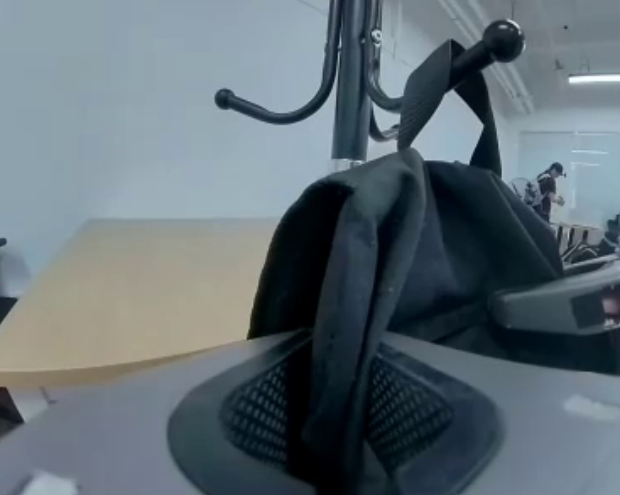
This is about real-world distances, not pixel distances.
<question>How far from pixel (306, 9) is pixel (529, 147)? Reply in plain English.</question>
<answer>Around 479.5 cm, point to point.</answer>
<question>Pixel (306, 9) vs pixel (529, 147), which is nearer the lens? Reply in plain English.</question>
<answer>Pixel (306, 9) is the nearer one.</answer>
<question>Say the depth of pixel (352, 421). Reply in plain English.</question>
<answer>Its depth is about 9.4 cm.</answer>
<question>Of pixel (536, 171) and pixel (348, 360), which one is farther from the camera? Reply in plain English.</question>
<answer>pixel (536, 171)</answer>
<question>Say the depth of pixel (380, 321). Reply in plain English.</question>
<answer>9.2 cm, roughly.</answer>
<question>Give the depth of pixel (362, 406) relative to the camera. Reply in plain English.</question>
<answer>Somewhere near 9.4 cm.</answer>
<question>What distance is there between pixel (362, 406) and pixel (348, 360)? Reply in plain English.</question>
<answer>Best guess: 2.2 cm.</answer>
